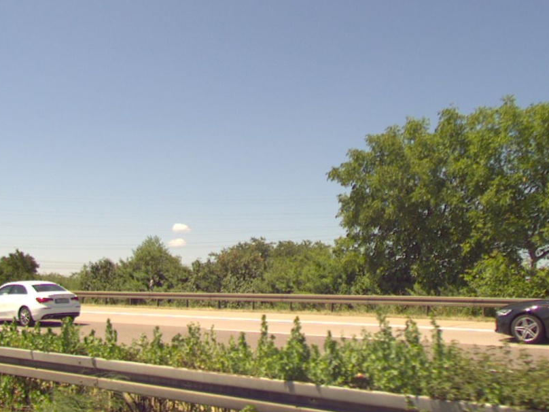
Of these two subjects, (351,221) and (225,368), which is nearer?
(225,368)

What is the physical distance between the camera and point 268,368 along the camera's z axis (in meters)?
11.5

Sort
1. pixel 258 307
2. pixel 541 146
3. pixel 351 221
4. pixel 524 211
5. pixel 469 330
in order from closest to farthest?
pixel 469 330 → pixel 541 146 → pixel 524 211 → pixel 351 221 → pixel 258 307

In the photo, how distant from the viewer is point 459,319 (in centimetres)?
2336

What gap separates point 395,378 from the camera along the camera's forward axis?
10.5 meters

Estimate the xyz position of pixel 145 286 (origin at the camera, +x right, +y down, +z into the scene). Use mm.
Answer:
(-7077, 4292, 36504)

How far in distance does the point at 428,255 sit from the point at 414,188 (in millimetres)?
2676

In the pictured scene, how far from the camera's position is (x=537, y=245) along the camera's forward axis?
25084mm

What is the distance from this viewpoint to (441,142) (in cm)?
2778

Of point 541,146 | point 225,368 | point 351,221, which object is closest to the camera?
point 225,368

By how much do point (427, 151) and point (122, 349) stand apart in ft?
55.8

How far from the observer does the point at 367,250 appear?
29.5 meters

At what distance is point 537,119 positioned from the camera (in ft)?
81.5

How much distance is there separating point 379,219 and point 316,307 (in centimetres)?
459

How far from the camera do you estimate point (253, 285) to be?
108 feet

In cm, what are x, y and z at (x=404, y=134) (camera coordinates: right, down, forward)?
(545, -285, 2932)

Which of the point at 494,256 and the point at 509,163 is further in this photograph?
the point at 509,163

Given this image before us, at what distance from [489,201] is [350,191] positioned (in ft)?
18.4

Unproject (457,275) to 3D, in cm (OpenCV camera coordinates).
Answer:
(708, 264, 2666)

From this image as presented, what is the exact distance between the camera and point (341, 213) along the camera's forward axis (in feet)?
95.6

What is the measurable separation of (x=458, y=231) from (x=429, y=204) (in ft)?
5.53

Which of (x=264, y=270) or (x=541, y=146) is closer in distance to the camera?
(x=541, y=146)

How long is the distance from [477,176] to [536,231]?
2820 millimetres
